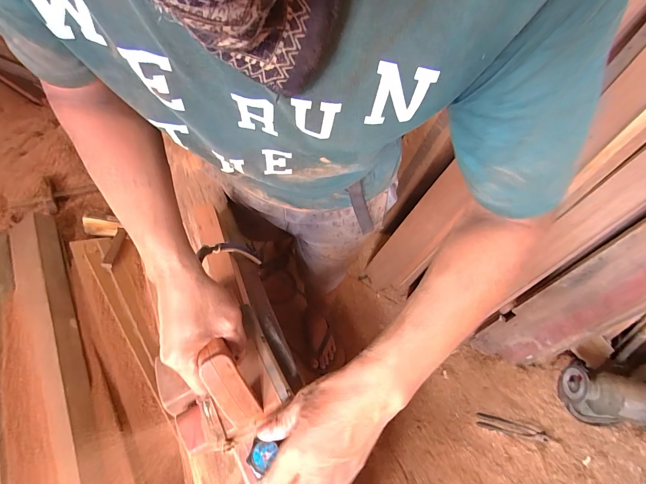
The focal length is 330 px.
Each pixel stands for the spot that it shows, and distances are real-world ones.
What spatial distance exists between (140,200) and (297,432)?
28.8cm

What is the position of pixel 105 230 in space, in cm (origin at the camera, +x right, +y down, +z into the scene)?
(-56.1, -2.9, 84.1)

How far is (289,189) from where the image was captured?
466 millimetres

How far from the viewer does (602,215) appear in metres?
0.921

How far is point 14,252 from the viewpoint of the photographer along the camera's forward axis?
2.494 ft

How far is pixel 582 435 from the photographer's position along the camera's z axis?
44.10 inches

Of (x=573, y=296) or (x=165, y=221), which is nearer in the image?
(x=165, y=221)

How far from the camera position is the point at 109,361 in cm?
67.1

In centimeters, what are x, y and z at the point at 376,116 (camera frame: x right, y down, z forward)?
(4.4, -10.4, 27.0)

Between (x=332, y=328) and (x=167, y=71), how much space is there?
1.135m

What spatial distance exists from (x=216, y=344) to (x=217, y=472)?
28.3 centimetres

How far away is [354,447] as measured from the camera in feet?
1.000

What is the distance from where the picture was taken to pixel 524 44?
20.3 centimetres

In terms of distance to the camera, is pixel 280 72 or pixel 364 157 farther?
pixel 364 157

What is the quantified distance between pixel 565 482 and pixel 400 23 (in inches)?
56.62

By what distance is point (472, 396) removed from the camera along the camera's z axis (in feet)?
3.842

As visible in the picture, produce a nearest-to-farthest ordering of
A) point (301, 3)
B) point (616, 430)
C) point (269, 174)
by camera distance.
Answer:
point (301, 3) → point (269, 174) → point (616, 430)

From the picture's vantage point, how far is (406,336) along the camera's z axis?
0.316 m

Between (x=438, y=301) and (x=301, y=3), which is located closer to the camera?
(x=301, y=3)

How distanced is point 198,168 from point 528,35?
2.358 ft

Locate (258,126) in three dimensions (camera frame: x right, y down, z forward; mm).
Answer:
(-64, -115, 325)

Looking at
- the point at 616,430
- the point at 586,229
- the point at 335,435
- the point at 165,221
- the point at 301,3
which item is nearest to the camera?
the point at 301,3

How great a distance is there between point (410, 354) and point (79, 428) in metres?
0.620
